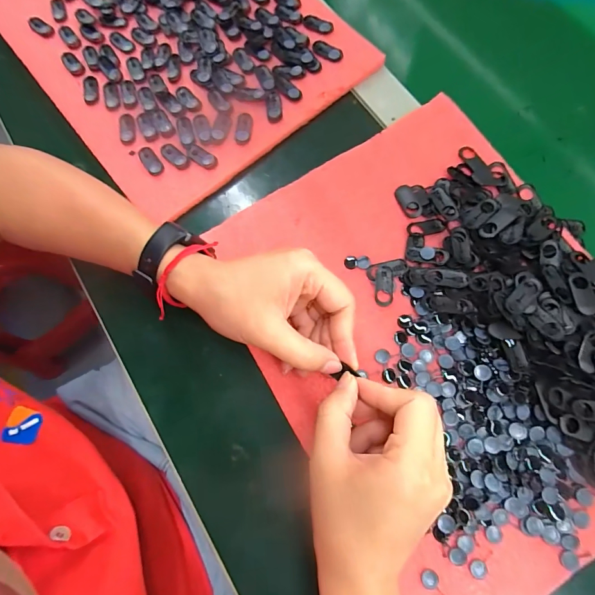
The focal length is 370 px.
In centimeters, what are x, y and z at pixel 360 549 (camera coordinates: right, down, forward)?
(3.2, 12.7, 18.5)

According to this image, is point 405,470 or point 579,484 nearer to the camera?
point 405,470

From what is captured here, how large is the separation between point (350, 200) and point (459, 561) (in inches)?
10.64

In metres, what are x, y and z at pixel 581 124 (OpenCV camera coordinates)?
(0.449, -0.274, 0.580)

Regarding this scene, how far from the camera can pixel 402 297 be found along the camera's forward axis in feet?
0.937

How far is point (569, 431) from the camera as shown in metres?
0.242

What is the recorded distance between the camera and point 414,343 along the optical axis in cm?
27.5

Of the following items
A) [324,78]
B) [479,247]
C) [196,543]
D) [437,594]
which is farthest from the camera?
[196,543]

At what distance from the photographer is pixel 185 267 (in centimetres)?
24.0

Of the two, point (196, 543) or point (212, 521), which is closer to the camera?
point (212, 521)

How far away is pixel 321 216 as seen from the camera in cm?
30.8

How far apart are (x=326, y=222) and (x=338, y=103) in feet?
0.421

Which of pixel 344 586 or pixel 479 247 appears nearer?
pixel 344 586

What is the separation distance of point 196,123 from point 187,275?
0.585 feet

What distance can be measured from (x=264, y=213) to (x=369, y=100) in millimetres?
151

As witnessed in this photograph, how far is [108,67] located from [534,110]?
2.087ft

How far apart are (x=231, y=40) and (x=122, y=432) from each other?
0.432 m

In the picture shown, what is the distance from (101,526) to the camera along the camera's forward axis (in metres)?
0.251

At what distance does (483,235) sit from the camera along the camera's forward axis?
28.5 centimetres

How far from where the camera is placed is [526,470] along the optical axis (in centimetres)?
24.4

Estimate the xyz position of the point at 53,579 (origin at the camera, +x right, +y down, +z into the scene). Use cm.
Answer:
(-13.9, 16.0, 20.8)

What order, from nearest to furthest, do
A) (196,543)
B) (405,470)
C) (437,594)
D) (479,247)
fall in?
(405,470)
(437,594)
(479,247)
(196,543)

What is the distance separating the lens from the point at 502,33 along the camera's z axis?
1.667 feet
